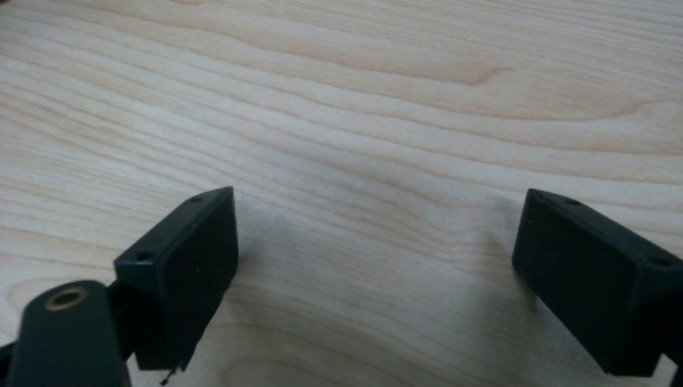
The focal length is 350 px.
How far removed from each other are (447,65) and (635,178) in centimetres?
7.5

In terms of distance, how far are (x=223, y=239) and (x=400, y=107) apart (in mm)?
80

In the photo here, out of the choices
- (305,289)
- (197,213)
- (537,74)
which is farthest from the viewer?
(537,74)

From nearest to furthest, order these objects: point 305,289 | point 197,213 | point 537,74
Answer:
point 197,213, point 305,289, point 537,74

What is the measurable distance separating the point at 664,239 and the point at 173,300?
13.4 centimetres

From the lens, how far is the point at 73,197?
0.371 feet

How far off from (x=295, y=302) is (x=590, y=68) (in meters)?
0.141

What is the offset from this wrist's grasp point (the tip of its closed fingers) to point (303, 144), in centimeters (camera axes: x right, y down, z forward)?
(-2.2, -2.3, 0.9)

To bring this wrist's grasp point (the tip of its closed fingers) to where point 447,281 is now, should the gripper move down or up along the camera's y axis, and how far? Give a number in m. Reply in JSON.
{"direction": "down", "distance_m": 0.019}

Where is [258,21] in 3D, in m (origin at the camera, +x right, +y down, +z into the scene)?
(-0.036, -0.074, 0.151)

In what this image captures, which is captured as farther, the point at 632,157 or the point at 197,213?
the point at 632,157

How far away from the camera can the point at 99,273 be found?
0.335ft

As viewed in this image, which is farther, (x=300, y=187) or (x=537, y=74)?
(x=537, y=74)

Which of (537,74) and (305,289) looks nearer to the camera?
(305,289)

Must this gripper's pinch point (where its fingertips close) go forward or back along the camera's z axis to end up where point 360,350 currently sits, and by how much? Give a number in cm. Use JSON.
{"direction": "back", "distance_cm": 2.1}

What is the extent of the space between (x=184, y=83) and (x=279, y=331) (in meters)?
0.100

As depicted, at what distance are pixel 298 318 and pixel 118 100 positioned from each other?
106 millimetres

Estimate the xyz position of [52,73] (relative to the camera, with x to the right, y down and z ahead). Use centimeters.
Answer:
(-11.5, -4.8, 13.9)

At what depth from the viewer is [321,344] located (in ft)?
0.304

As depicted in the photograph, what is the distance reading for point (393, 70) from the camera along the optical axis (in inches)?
5.38

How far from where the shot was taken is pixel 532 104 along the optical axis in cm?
12.8

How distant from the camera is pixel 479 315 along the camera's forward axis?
95 millimetres

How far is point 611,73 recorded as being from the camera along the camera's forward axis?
0.135 m

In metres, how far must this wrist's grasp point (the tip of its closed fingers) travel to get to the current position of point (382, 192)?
0.008

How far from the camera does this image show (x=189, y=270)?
0.223 feet

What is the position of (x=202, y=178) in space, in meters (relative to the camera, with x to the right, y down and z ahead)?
(-0.046, -0.005, 0.116)

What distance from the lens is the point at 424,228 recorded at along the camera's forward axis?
107 mm
